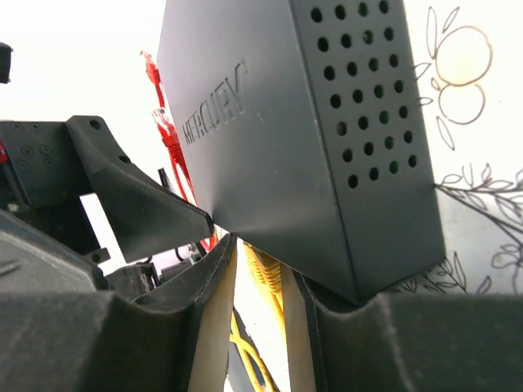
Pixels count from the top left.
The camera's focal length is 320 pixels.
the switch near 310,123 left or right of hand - right
